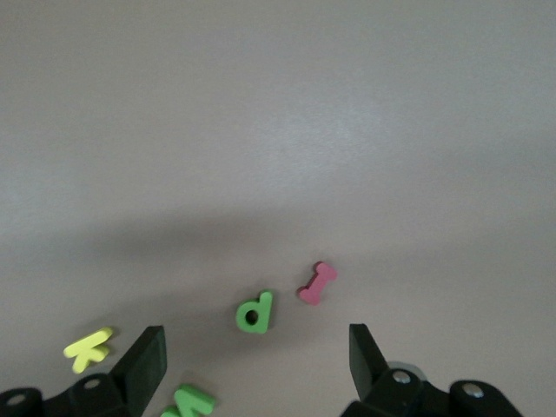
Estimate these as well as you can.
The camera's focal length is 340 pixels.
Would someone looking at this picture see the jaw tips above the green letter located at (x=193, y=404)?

Yes.

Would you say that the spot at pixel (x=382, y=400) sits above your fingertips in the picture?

No.

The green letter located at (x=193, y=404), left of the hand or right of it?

Left.

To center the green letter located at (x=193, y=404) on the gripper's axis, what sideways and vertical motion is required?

Left 5.4 centimeters, then down 9.8 centimeters.

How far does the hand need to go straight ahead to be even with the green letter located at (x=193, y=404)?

7.9 centimeters.

